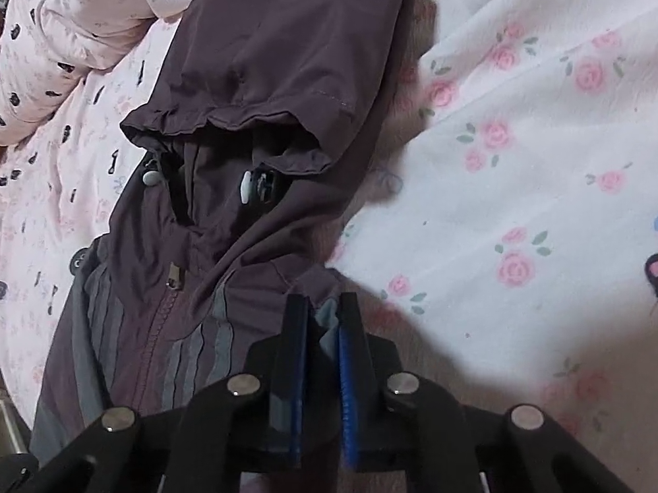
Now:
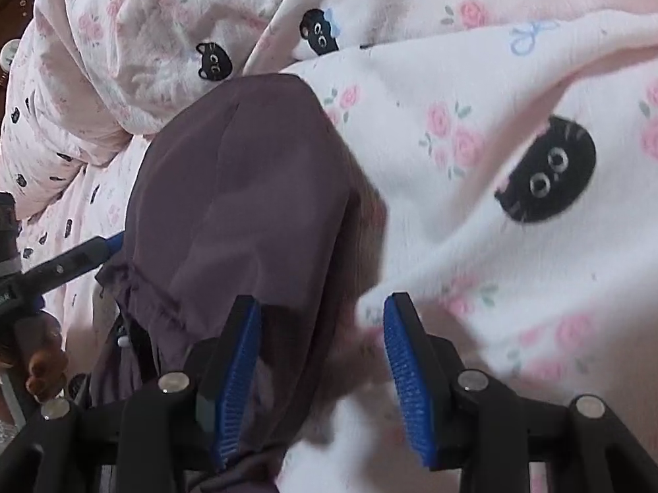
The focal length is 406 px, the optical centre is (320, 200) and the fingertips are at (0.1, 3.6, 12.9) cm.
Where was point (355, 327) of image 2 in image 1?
[418, 83]
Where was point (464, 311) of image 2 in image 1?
[511, 64]
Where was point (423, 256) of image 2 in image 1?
[478, 13]
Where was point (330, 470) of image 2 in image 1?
[398, 220]
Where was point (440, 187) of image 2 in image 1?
out of view
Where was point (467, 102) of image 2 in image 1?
out of view
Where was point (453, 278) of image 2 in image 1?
[505, 26]
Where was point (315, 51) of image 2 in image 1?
out of view
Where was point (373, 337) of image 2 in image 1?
[432, 97]
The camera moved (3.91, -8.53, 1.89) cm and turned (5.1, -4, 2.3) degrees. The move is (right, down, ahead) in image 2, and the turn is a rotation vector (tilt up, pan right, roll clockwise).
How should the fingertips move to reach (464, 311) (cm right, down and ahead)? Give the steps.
Same point in image 1: (511, 64)
Lens distortion: too large to triangulate
Depth by eye ~ 12.1 cm
Right of the camera ~ 4.6 cm
Down from the camera ~ 3.6 cm
From the fingertips = (right, down, depth) - fingertips = (4.6, 3.6, 12.1) - (0.1, 3.6, 12.9) = (4.5, 0.0, -0.8) cm
Would closing now pinch that exact spot? maybe
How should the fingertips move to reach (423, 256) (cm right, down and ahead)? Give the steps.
Same point in image 1: (478, 13)
Lens distortion: too large to triangulate
Depth by eye ~ 13.0 cm
Right of the camera = (x - centre x) * depth / focal length = (423 - 320) * 13.0 / 406 = 3.3 cm
Down from the camera = (y - centre y) * depth / focal length = (256 - 200) * 13.0 / 406 = 1.8 cm
From the fingertips = (right, down, depth) - fingertips = (3.3, 1.8, 13.0) - (0.1, 3.6, 12.9) = (3.2, -1.8, 0.1) cm
Would closing now pinch that exact spot? maybe
